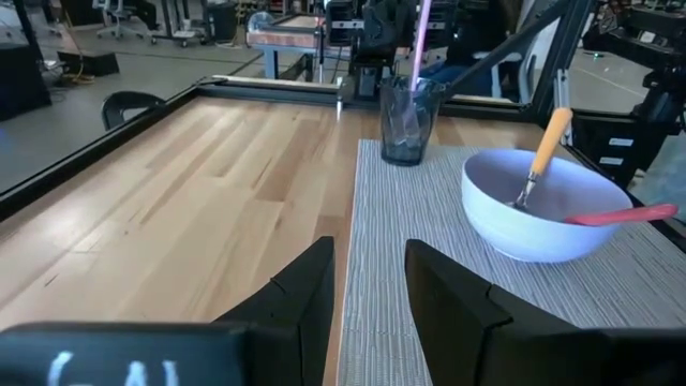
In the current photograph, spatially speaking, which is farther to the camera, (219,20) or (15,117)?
(219,20)

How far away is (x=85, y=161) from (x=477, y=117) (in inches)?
29.73

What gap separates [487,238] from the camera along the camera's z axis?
1.160ft

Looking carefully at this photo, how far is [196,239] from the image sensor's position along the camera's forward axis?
36.3 cm

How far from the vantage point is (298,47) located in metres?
1.979

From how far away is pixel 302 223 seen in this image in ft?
1.312

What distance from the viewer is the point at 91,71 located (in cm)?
355.5

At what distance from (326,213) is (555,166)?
271 mm

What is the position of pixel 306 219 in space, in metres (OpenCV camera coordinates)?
(-0.047, 0.026, 0.407)

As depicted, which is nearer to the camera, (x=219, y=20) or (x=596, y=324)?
(x=596, y=324)

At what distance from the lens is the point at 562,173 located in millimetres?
389

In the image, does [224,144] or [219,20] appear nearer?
[224,144]

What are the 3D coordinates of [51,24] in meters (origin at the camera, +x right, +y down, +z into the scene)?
(-3.085, -1.810, 3.608)

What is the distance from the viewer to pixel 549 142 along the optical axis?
410 mm

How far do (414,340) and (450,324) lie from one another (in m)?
0.223

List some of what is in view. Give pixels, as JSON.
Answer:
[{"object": "dark clear cup", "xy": [405, 123]}]

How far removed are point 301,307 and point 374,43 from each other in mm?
535

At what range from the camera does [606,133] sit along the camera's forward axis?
30.24 inches
